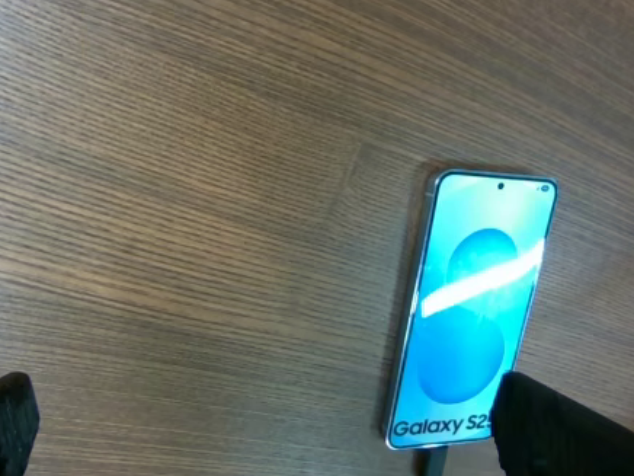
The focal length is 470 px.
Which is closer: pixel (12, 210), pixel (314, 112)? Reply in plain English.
Pixel (12, 210) is closest.
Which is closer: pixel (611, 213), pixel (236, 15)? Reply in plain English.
Pixel (236, 15) is closest.
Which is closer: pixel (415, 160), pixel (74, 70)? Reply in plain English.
Pixel (74, 70) is closest.
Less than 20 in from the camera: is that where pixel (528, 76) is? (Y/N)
Y
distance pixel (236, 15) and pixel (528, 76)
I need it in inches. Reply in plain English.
I get 5.5 in.
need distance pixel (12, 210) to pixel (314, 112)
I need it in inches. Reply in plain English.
It's about 4.8 in.
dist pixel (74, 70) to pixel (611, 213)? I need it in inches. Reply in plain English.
10.8 in
